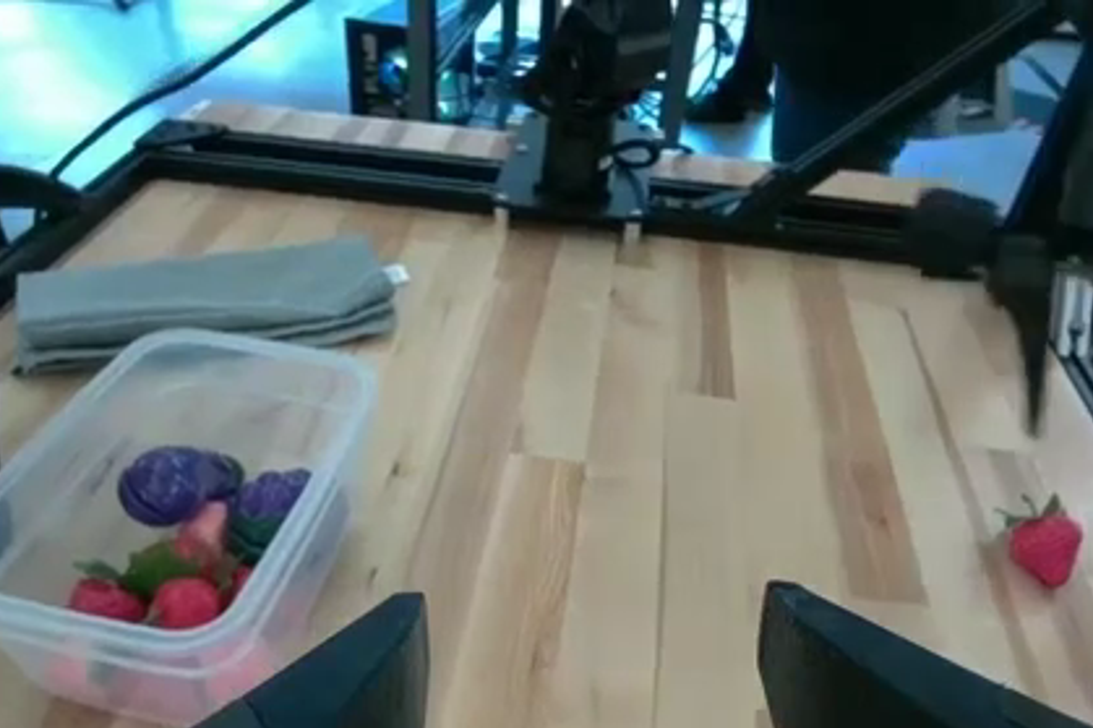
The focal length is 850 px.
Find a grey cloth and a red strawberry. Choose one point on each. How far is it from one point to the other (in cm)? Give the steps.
Grey cloth: at (303, 296), depth ≈ 57.0 cm
Red strawberry: at (1044, 533), depth ≈ 42.2 cm
Offset across the image ≈ 43.5 cm
Depth offset = 57.0 - 42.2 = 14.8 cm
Distance = sqrt(offset across the image^2 + depth offset^2) = sqrt(43.5^2 + 14.8^2) = 45.9 cm
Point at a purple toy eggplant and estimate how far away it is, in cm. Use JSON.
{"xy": [181, 478], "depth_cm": 38.4}
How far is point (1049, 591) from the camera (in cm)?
42.8
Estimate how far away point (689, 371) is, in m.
0.55
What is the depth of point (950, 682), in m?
0.08
